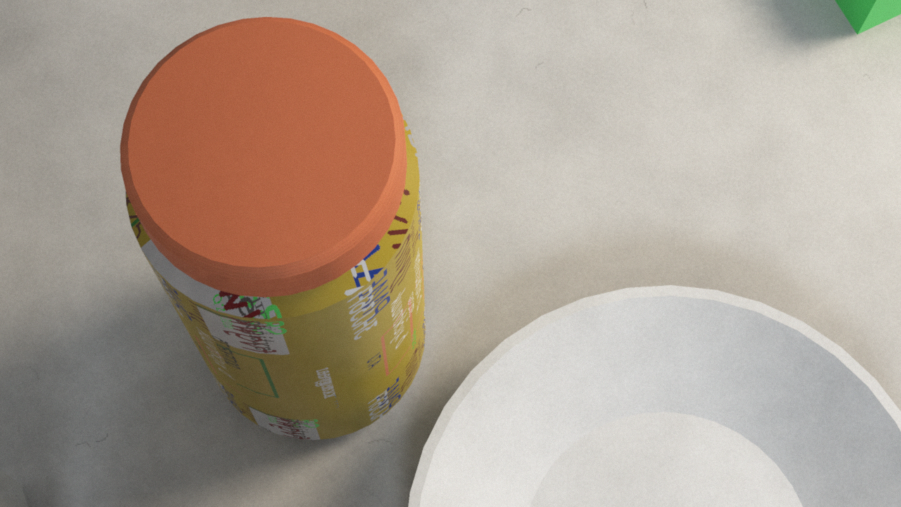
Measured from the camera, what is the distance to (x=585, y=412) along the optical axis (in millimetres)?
428

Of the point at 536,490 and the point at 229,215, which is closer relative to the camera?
the point at 229,215

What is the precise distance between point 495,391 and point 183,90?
0.475 feet

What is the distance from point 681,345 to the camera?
1.399ft

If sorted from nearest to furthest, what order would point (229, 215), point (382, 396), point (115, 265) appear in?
point (229, 215) → point (382, 396) → point (115, 265)

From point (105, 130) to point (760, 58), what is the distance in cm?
20.0

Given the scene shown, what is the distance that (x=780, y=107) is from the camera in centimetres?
46.5

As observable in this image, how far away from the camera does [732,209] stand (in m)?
0.46

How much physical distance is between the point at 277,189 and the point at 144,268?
0.16m

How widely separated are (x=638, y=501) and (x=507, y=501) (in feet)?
0.12

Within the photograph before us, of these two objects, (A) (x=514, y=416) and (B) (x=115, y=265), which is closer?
(A) (x=514, y=416)

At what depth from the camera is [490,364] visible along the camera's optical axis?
416mm

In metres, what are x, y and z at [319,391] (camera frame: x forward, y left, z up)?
(0.375, 0.032, -0.034)

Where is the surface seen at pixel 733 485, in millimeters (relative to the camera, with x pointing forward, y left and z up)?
(424, -78, -64)

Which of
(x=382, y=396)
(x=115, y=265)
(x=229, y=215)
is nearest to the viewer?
(x=229, y=215)

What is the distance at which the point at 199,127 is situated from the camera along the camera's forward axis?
0.31m

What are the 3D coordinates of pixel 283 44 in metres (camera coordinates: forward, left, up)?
(0.313, 0.034, 0.042)

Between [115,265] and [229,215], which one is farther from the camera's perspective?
[115,265]

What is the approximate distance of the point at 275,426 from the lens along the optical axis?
41.6 cm

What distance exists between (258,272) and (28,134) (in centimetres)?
19.1

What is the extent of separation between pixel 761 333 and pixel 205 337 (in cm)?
15.9

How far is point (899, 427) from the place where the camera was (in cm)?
41.1

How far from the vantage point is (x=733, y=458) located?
426 millimetres
